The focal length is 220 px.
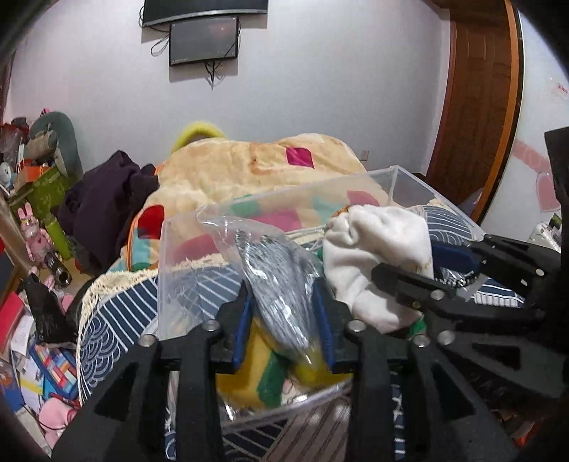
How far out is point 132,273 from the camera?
22.2 centimetres

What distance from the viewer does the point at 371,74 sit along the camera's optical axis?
1249mm

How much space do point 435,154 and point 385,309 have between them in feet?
7.87

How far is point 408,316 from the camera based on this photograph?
4.26 inches

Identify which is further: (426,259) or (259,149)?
(259,149)

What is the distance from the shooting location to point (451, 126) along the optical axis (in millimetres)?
1481

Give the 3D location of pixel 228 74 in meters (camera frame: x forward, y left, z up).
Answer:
(1.037, 0.344, 0.940)

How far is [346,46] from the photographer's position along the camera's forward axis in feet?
3.53

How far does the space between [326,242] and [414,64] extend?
2121 mm

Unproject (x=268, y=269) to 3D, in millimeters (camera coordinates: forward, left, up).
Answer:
(116, 9, -21)

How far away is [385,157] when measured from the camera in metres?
1.79

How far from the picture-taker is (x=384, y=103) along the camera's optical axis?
1.43 m

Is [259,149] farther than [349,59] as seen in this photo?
No

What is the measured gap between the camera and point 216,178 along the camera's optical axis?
56.1cm

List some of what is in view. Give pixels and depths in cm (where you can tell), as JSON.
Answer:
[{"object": "clear plastic bin", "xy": [167, 270]}, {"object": "beige blanket", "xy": [249, 167], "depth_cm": 59.1}, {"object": "wooden door", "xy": [477, 100]}, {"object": "grey speckled cloth", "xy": [277, 284], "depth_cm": 11.2}]

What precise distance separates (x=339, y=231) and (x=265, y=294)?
62mm

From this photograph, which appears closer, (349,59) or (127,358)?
(127,358)

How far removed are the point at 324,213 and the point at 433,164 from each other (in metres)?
2.32
